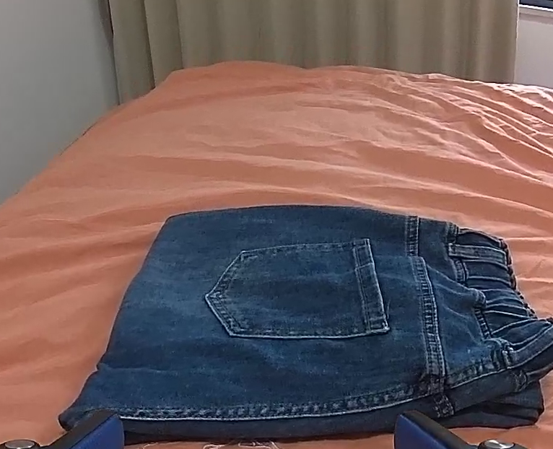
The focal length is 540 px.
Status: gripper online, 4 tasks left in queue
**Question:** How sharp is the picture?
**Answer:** Fairly clear, slightly soft

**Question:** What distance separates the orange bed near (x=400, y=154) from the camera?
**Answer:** Roughly 737 mm.

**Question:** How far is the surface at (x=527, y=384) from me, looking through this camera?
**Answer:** Roughly 340 mm.

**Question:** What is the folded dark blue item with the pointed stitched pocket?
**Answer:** It is a folded pair of denim jeans.

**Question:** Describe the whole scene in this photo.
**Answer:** A folded pair of blue jeans lies on a bed covered with a wrinkled orange sheet. Behind the bed hangs a beige curtain, with a pale wall to the left. Parts of the gripper show at the bottom edge.

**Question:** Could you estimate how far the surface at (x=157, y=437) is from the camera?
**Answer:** Roughly 326 mm.

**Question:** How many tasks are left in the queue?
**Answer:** 4 tasks

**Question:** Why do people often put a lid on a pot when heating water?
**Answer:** A lid keeps the heat in, so the water boils faster.

